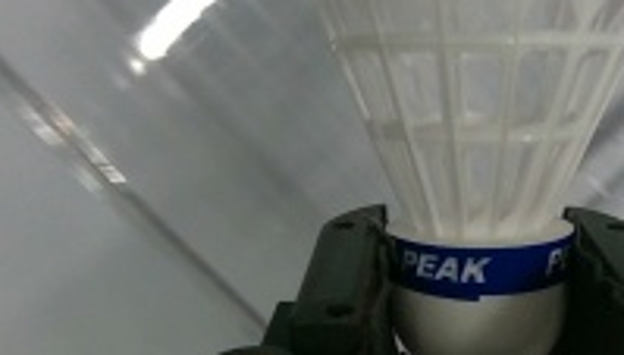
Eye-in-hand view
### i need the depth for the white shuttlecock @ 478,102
I'd estimate 8.0 cm.

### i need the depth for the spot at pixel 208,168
I'd estimate 17.4 cm.

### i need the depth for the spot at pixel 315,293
I'd estimate 8.2 cm.

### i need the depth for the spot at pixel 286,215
I'd estimate 17.2 cm.

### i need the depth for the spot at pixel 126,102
I'd estimate 17.6 cm.

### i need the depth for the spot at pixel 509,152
I'd estimate 8.2 cm.

